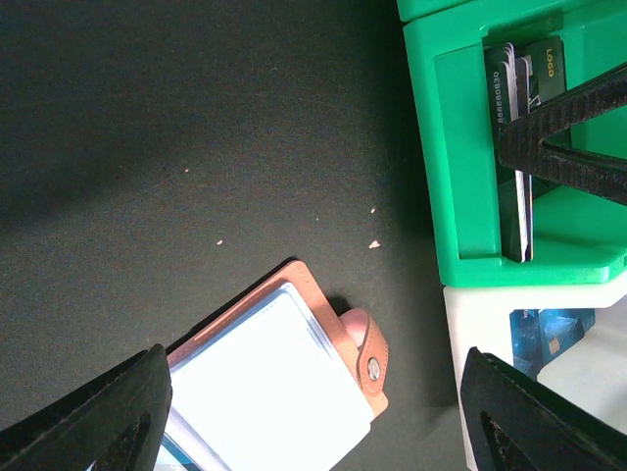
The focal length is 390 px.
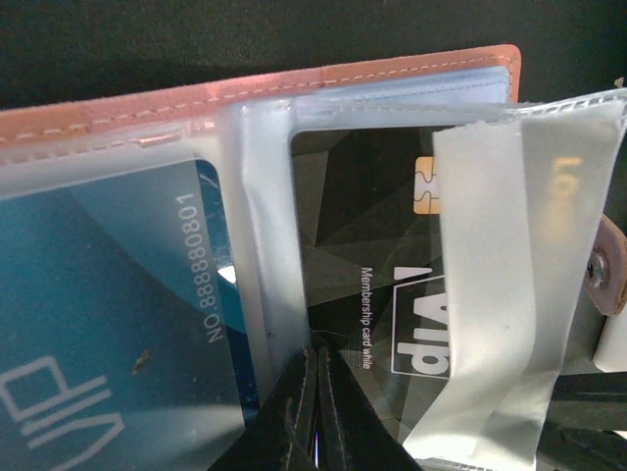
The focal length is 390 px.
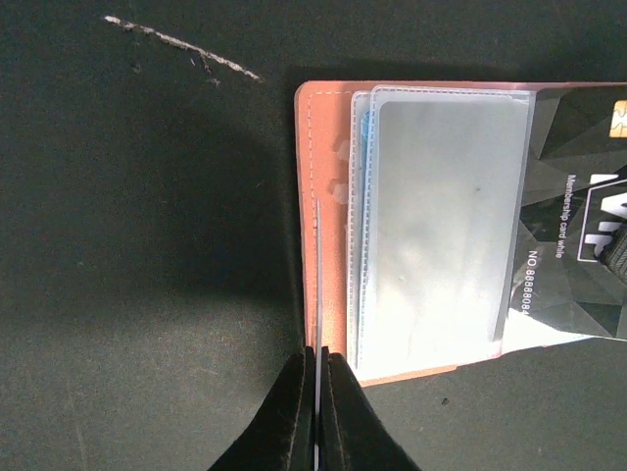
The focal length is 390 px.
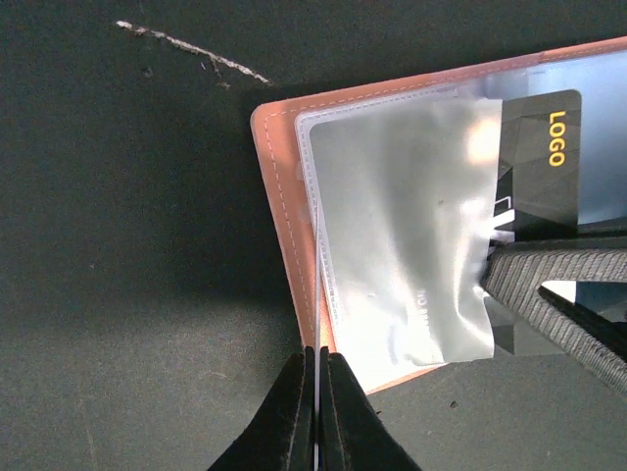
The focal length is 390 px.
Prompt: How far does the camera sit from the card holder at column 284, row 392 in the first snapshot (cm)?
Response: 17.6

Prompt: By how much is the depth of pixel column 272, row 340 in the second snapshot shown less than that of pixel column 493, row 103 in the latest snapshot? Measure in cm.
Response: 3.6

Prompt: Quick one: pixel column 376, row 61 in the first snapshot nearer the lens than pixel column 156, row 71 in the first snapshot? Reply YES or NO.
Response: NO

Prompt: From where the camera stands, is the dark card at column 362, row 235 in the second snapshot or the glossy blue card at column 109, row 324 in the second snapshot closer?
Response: glossy blue card

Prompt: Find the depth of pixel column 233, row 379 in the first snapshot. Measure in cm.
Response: 16.4

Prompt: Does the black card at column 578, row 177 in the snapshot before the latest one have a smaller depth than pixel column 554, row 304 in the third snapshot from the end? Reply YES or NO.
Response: NO

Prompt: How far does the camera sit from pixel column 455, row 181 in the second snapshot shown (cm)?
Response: 7.0

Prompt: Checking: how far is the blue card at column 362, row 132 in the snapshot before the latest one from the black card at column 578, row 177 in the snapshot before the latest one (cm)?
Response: 7.3

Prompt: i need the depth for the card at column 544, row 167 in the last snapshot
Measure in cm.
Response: 11.9

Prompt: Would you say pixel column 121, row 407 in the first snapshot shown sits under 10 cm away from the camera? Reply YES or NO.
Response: YES

